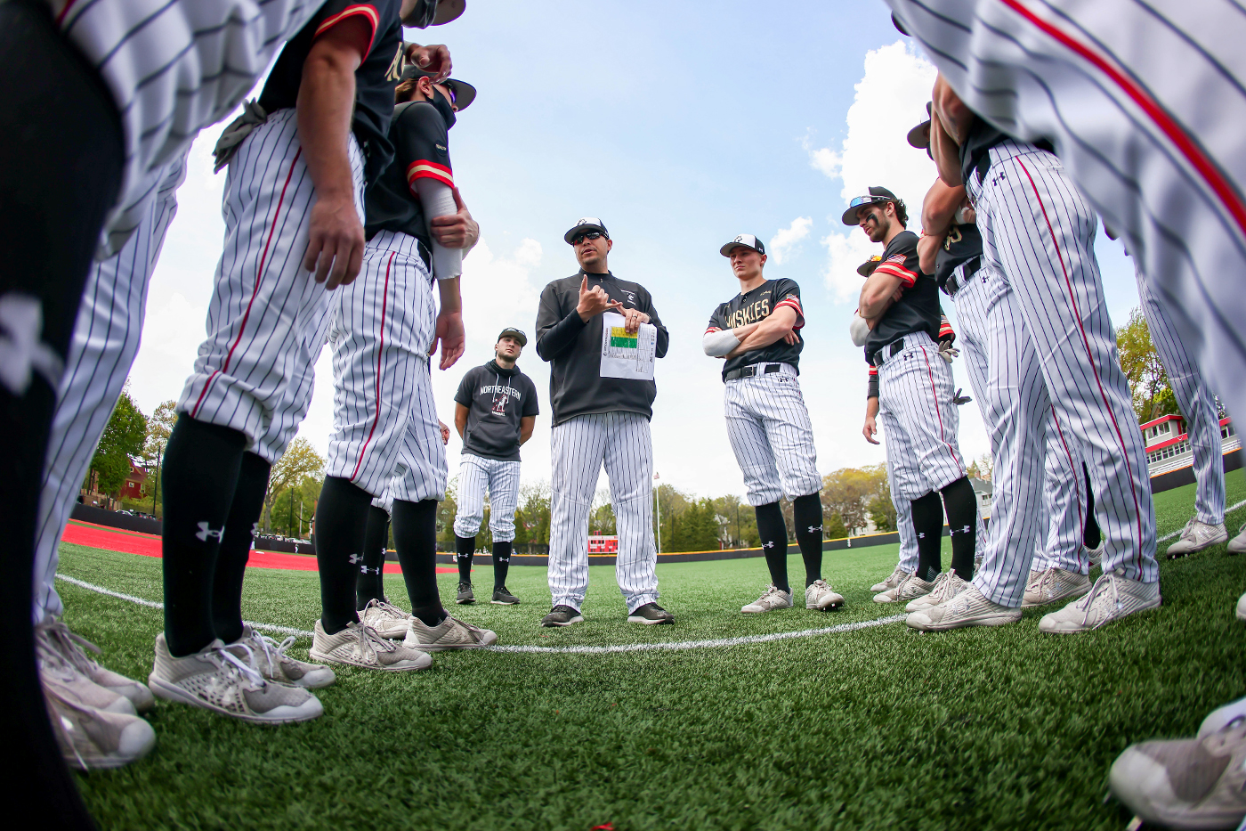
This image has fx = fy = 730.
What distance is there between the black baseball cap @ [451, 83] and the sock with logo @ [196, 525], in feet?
4.9 ft.
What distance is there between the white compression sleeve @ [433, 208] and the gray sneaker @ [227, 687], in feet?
3.6 ft.
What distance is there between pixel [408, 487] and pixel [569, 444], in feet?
2.6 ft.
